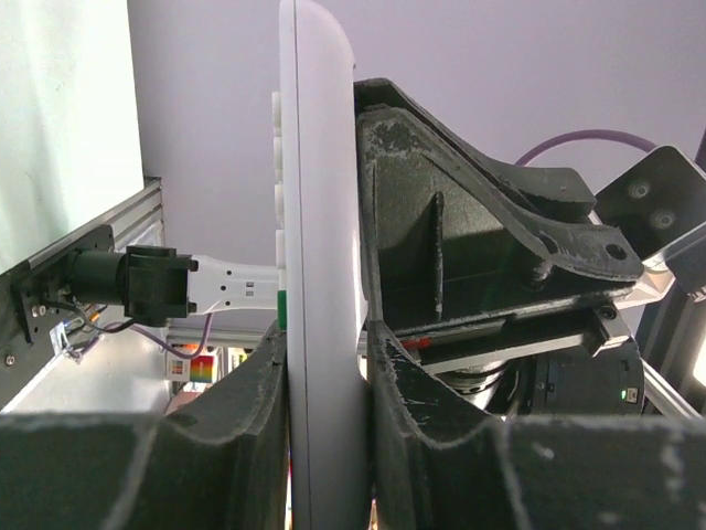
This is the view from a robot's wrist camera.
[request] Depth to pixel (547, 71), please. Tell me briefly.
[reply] About 76 centimeters.
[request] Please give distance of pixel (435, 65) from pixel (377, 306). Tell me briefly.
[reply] Somewhere around 70 centimeters.
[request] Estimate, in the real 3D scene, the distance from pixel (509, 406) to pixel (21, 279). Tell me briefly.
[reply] 46 centimeters or so.
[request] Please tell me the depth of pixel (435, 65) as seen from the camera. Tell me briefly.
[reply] 75 centimeters or so.
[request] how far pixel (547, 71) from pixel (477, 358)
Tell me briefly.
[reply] roughly 72 centimeters
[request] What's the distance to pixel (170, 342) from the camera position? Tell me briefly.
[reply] 91 centimeters.
